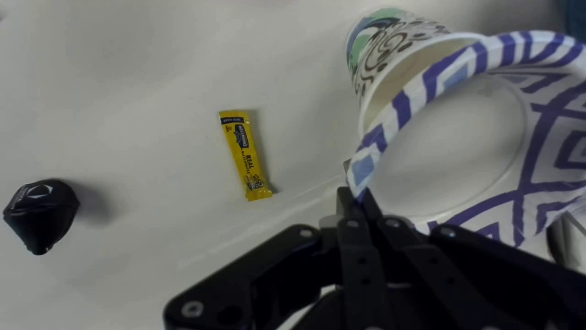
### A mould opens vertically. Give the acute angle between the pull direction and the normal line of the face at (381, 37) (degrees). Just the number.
81

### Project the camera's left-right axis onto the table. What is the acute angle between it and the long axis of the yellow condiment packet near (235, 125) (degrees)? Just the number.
79

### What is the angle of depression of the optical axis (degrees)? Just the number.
51

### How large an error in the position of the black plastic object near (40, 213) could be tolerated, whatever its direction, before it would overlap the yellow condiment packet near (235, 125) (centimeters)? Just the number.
16

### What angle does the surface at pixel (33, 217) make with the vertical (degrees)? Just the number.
62

